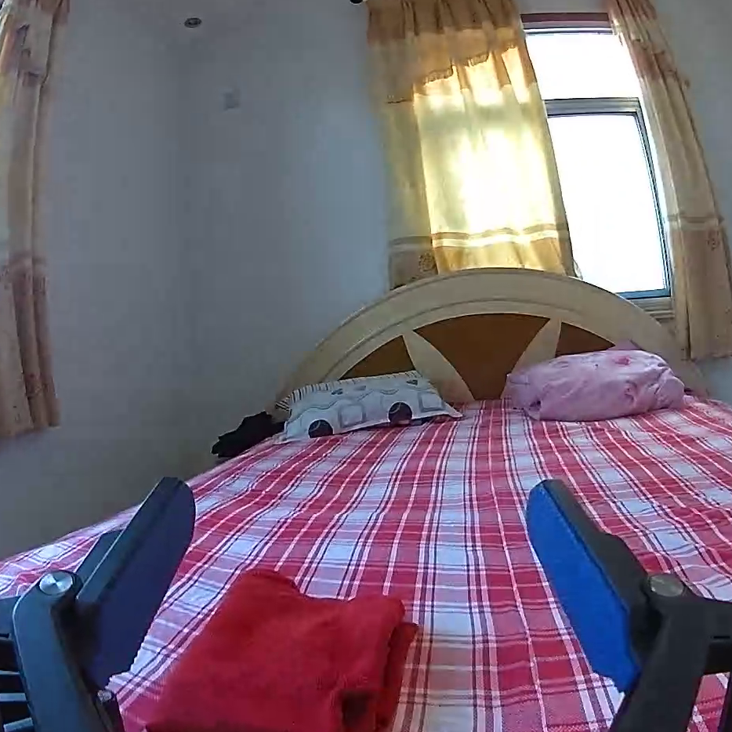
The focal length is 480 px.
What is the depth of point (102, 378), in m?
1.75
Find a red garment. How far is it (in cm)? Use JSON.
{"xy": [290, 676], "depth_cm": 33.7}
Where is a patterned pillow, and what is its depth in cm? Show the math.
Pixel: (351, 404)
Endpoints: (289, 414), (438, 393)
Span in the image = √((438 − 289)² + (414 − 393)²) = 150 px
True span ≈ 51.8 cm
Distance from the camera = focal length × true span ÷ span in the image = 480 × 51.8 ÷ 150 = 165.8 cm
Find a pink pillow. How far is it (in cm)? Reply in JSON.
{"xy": [608, 382], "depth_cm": 141.4}
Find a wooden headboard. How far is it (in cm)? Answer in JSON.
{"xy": [472, 326], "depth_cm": 195.5}
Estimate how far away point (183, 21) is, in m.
2.13
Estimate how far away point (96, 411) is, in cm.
170.4
